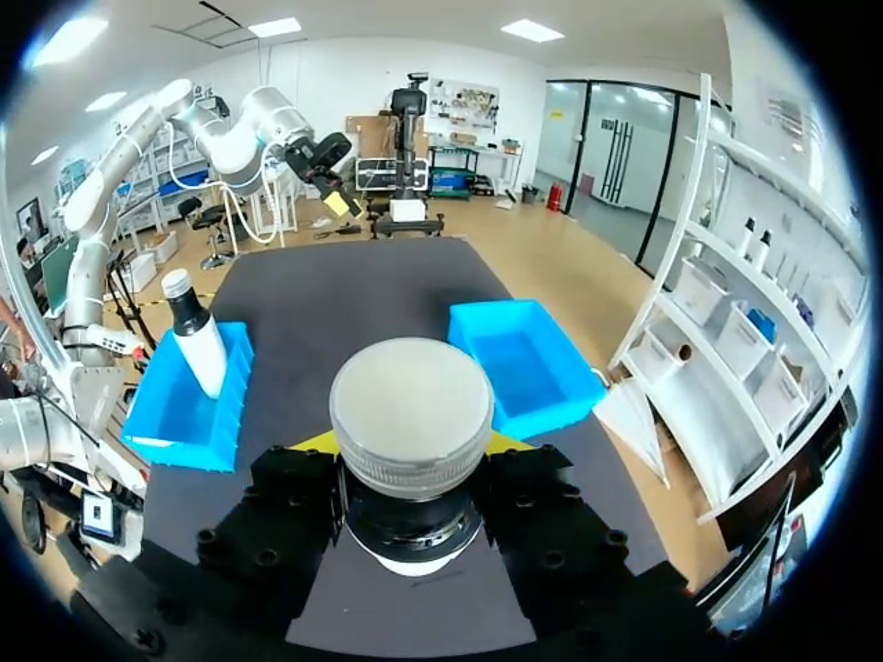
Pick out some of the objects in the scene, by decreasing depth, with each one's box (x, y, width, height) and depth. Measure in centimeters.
red fire extinguisher: [548, 183, 16, 28]; 383.4 cm
cardboard box: [346, 116, 83, 43]; 336.8 cm
glass door: [534, 81, 54, 129]; 331.8 cm
glass door: [568, 83, 108, 178]; 237.8 cm
black office chair: [178, 197, 57, 73]; 196.9 cm
white plastic bin: [631, 328, 52, 58]; 116.0 cm
blue plastic bin: [448, 301, 158, 139]; 44.0 cm
white bottle with black top: [161, 269, 67, 130]; 28.0 cm

